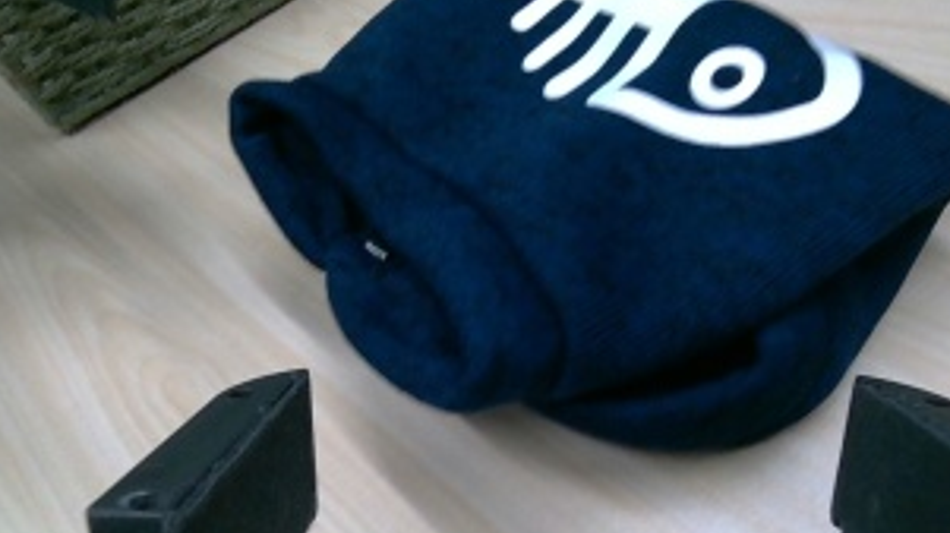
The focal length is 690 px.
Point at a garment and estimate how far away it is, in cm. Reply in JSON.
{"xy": [607, 187], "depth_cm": 18.0}
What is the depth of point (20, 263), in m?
0.29
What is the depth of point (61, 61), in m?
0.33
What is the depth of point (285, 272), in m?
0.26
